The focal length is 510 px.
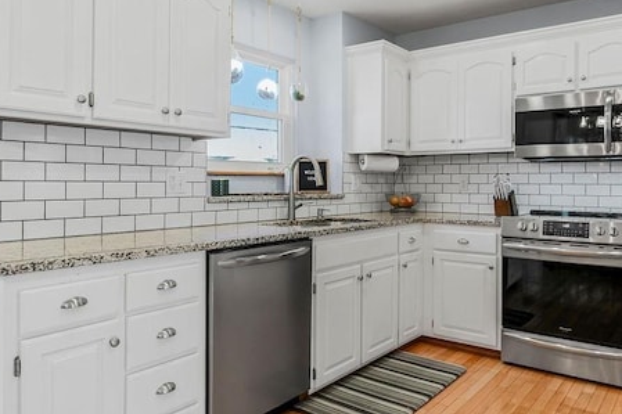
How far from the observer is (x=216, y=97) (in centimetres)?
271

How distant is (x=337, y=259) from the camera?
9.60 ft

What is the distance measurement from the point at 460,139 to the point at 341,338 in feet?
5.99

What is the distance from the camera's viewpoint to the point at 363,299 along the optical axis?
3160 mm

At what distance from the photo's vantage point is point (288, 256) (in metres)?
2.57

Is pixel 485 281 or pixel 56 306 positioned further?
pixel 485 281

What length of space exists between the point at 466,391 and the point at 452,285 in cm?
84

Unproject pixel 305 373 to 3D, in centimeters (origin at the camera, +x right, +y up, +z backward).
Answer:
(-2, -87, -275)

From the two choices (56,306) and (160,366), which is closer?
(56,306)

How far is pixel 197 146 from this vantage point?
2.96 meters

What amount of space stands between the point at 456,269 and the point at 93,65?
2.60 meters

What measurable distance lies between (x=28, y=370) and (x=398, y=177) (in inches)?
135

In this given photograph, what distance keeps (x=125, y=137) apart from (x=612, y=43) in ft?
9.89

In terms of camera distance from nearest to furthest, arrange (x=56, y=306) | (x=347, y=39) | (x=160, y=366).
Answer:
(x=56, y=306) → (x=160, y=366) → (x=347, y=39)

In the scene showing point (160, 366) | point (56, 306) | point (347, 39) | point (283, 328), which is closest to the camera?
point (56, 306)

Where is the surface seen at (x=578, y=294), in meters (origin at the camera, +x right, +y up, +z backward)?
(1.64, -0.54, -3.02)

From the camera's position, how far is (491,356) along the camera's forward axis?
3.48 m

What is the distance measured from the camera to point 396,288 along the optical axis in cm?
347

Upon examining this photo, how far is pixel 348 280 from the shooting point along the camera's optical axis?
9.92 ft

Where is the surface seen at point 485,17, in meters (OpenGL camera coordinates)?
(1.44, 1.57, -4.02)

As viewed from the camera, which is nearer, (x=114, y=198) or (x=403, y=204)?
(x=114, y=198)

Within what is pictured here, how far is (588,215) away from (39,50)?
332cm

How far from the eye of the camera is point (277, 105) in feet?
12.9
